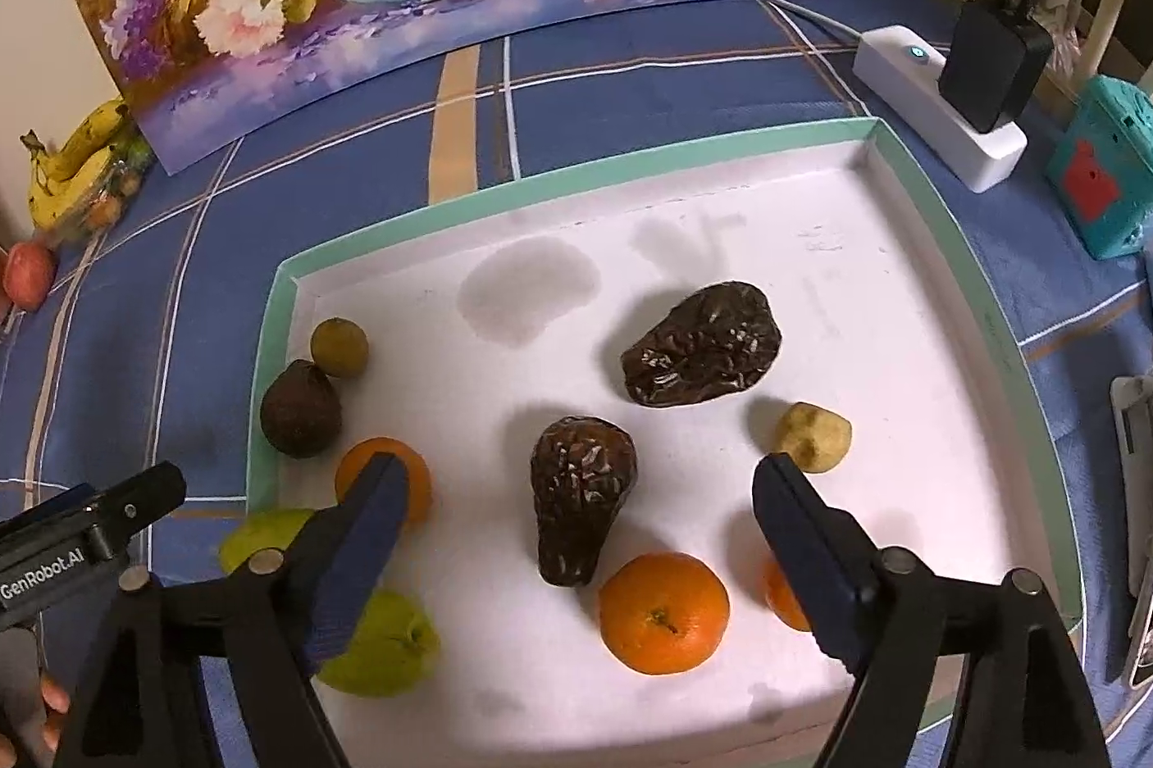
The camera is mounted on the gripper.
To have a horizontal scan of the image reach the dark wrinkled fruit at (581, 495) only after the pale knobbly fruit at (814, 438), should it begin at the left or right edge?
right
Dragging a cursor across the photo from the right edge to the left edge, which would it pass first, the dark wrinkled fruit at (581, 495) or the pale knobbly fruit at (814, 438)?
the pale knobbly fruit
